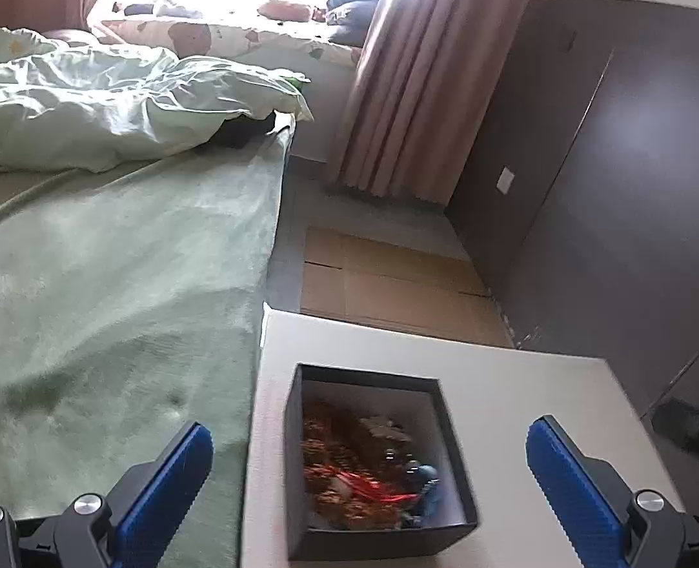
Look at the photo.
(1) Find the distance between point (127, 212) and the camera. (Unit: cm) No need to be exact.
Solution: 45 cm
(2) depth from camera for point (553, 214)
(Unit: cm) No need to be exact.
Solution: 112 cm
(3) Tell me how far into the scene point (198, 225) sits, measured from the camera. (Unit: cm) No need to be exact.
Solution: 46 cm
(4) What is the true 3D distance from point (198, 225) to point (127, 212)? (Unit: cm) No need to be exact.
Solution: 10 cm
